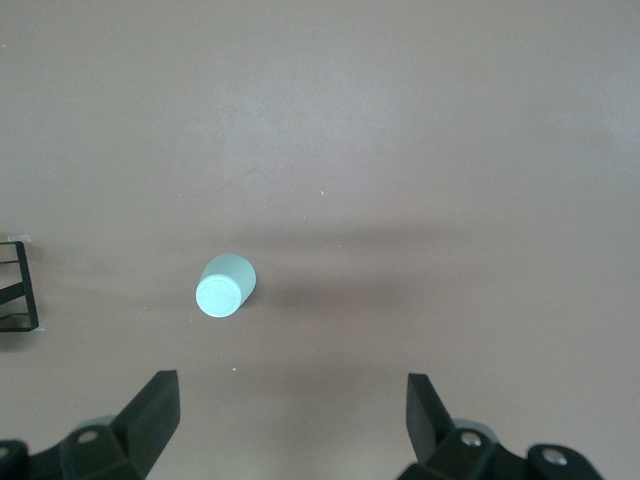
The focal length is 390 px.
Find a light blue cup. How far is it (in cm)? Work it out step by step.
Position in the image: (227, 280)
Edges: (204, 272), (245, 299)
Apparent size = sqrt((245 - 204)^2 + (299 - 272)^2) = 49 px
Real size ≈ 6.2 cm
Distance = focal length * real size / apparent size = 390 * 6.2 / 49 = 49.3 cm
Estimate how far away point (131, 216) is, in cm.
54.3
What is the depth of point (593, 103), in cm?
53.0
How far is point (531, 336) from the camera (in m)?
0.592
